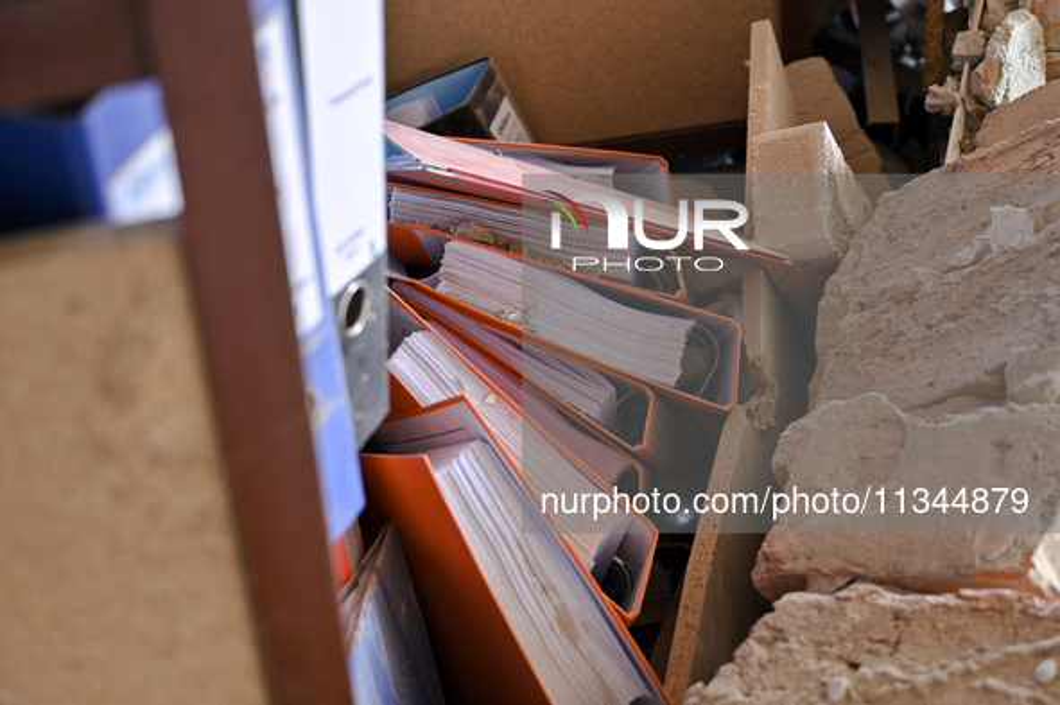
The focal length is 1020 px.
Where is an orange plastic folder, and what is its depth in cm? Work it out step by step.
Location: (535, 187)
Edges: (388, 137), (786, 259)
Size in the image = sqrt((786 - 388)**2 + (259 - 137)**2) = 416 px
Actual size ~ 30.0 cm
Depth = focal length * actual size / size in the image = 1020 * 30.0 / 416 = 73.6 cm
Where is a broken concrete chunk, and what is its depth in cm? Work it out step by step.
Location: (804, 208)
Edges: (797, 128), (811, 320)
Size in the image = sqrt((811 - 797)**2 + (320 - 128)**2) = 193 px
Actual size ~ 14.3 cm
Depth = focal length * actual size / size in the image = 1020 * 14.3 / 193 = 75.6 cm
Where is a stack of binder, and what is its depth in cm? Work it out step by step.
Location: (535, 415)
Edges: (524, 146), (546, 700)
Size in the image = sqrt((546 - 524)**2 + (700 - 146)**2) = 554 px
Actual size ~ 38.3 cm
Depth = focal length * actual size / size in the image = 1020 * 38.3 / 554 = 70.5 cm
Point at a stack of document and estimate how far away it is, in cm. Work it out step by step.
Location: (565, 313)
Edges: (442, 261), (680, 359)
Size in the image = sqrt((680 - 442)**2 + (359 - 261)**2) = 257 px
Actual size ~ 18.3 cm
Depth = focal length * actual size / size in the image = 1020 * 18.3 / 257 = 72.6 cm
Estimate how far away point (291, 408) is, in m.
0.359
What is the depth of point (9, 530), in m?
0.364
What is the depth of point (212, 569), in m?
0.370
